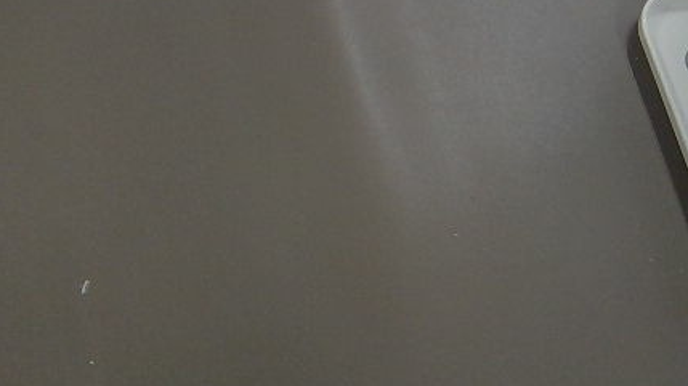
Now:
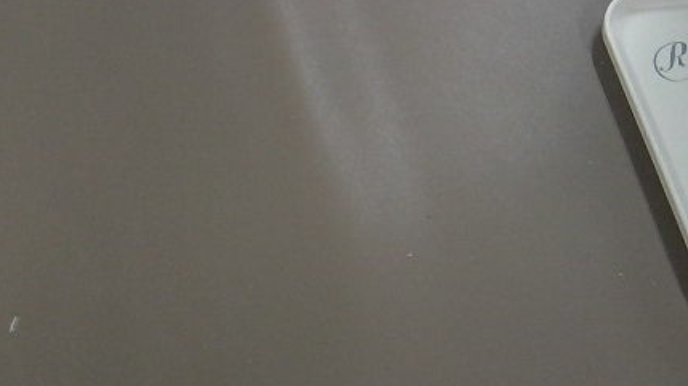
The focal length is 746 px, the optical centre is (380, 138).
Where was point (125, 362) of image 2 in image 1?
[190, 326]
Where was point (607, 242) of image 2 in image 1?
[638, 230]
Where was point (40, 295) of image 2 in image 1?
[109, 260]
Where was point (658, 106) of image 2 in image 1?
out of view
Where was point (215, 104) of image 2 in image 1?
[271, 83]
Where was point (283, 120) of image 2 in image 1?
[335, 102]
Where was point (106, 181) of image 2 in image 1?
[168, 154]
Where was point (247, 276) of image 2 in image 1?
[303, 249]
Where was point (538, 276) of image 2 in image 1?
[574, 259]
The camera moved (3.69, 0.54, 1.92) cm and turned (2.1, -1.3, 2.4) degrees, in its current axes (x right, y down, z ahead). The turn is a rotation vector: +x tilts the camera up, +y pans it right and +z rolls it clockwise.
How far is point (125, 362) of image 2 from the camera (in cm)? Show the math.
Same point in image 1: (190, 326)
Lens distortion: small
Corrected for the turn = (190, 326) rotated by (-2.1, 1.3, -2.4) degrees = (215, 362)
Parallax in x = 215 - 125 = 90 px
Pixels from centre = 215 - 380 = -165 px
Depth = (focal length * move right - pixels from centre * move ahead) / parallax = (746 * 3.69 - (-165) * 1.92) / 90 = (2752.74 - (-316.8)) / 90 = 3069.54 / 90 = 34.1 cm
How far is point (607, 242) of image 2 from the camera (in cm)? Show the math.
Same point in image 1: (638, 230)
Lens distortion: small
Corrected for the turn = (638, 230) rotated by (-2.1, 1.3, -2.4) degrees = (663, 247)
Parallax in x = 663 - 607 = 56 px
Pixels from centre = 663 - 380 = 283 px
Depth = (focal length * move right - pixels from centre * move ahead) / parallax = (746 * 3.69 - 283 * 1.92) / 56 = (2752.74 - 543.36) / 56 = 2209.38 / 56 = 39.5 cm
